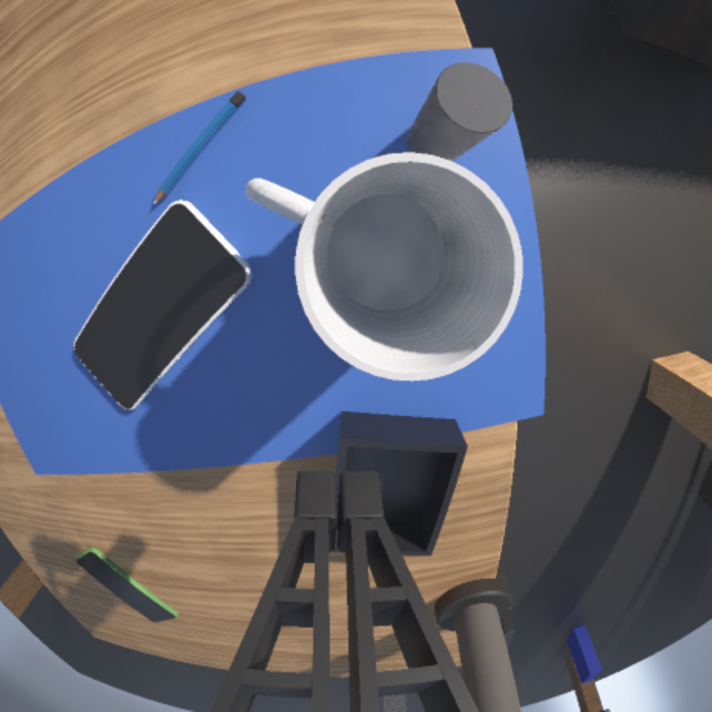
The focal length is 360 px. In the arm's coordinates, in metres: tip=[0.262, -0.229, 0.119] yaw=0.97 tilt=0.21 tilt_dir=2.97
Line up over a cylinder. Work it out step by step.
Cylinder: pixel (461, 111)
Spot straight below the gripper: (348, 342)
Gap right in the image ≈ 0.041 m
Gap up in the image ≈ 0.125 m
Image right, in the arm's axes = (cos(yaw), sin(yaw)) = (cos(0.97), sin(0.97)) = (0.565, 0.825)
Image up, in the arm's axes = (-sin(yaw), cos(yaw)) = (-0.825, 0.565)
Move = gap right × image right + gap up × image up = 0.041 × (0.565, 0.825) + 0.125 × (-0.825, 0.565) = (-0.080, 0.104) m
Target = tip + move = (0.262, -0.229) + (-0.080, 0.104) = (0.182, -0.125) m
Length of the move = √((-0.080)² + 0.104²) = 0.131 m
Already lined up (within 0.02 m)? 0.131 ≥ 0.02, so no
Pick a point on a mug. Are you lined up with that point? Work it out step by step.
Mug: pixel (404, 264)
Spot straight below the gripper: (348, 342)
Gap right in the image ≈ 0.031 m
Gap up in the image ≈ 0.053 m
Image right, in the arm's axes = (cos(yaw), sin(yaw)) = (cos(0.97), sin(0.97)) = (0.565, 0.825)
Image up, in the arm's axes = (-sin(yaw), cos(yaw)) = (-0.825, 0.565)
Move = gap right × image right + gap up × image up = 0.031 × (0.565, 0.825) + 0.053 × (-0.825, 0.565) = (-0.026, 0.056) m
Target = tip + move = (0.262, -0.229) + (-0.026, 0.056) = (0.236, -0.173) m
Length of the move = √((-0.026)² + 0.056²) = 0.062 m
Lined up (within 0.02 m)? 0.062 ≥ 0.02, so no
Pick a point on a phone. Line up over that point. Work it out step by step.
Phone: pixel (160, 303)
Spot straight below the gripper: (348, 342)
Gap right in the image ≈ -0.129 m
Gap up in the image ≈ 0.026 m
Image right, in the arm's axes = (cos(yaw), sin(yaw)) = (cos(0.97), sin(0.97)) = (0.565, 0.825)
Image up, in the arm's axes = (-sin(yaw), cos(yaw)) = (-0.825, 0.565)
Move = gap right × image right + gap up × image up = -0.129 × (0.565, 0.825) + 0.026 × (-0.825, 0.565) = (-0.094, -0.092) m
Target = tip + move = (0.262, -0.229) + (-0.094, -0.092) = (0.168, -0.321) m
Length of the move = √((-0.094)² + (-0.092)²) = 0.132 m
Already lined up (within 0.02 m)? 0.132 ≥ 0.02, so no
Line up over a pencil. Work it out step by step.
Pencil: pixel (200, 143)
Spot straight below the gripper: (348, 342)
Gap right in the image ≈ -0.098 m
Gap up in the image ≈ 0.132 m
Image right, in the arm's axes = (cos(yaw), sin(yaw)) = (cos(0.97), sin(0.97)) = (0.565, 0.825)
Image up, in the arm's axes = (-sin(yaw), cos(yaw)) = (-0.825, 0.565)
Move = gap right × image right + gap up × image up = -0.098 × (0.565, 0.825) + 0.132 × (-0.825, 0.565) = (-0.164, -0.006) m
Target = tip + move = (0.262, -0.229) + (-0.164, -0.006) = (0.098, -0.235) m
Length of the move = √((-0.164)² + (-0.006)²) = 0.164 m
Already lined up (within 0.02 m)? 0.164 ≥ 0.02, so no
